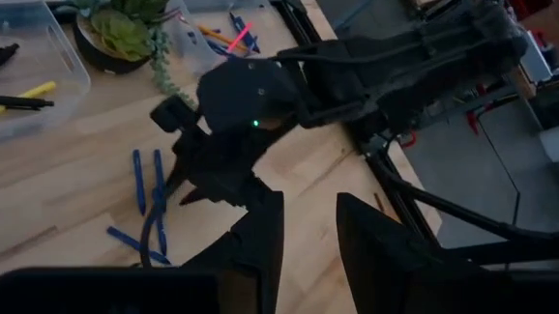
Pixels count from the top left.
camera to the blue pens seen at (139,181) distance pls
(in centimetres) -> 41
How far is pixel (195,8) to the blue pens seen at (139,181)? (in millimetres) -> 333
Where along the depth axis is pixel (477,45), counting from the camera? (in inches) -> 13
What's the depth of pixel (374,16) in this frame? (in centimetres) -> 326
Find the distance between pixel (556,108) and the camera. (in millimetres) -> 5055
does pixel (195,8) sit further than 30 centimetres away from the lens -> yes
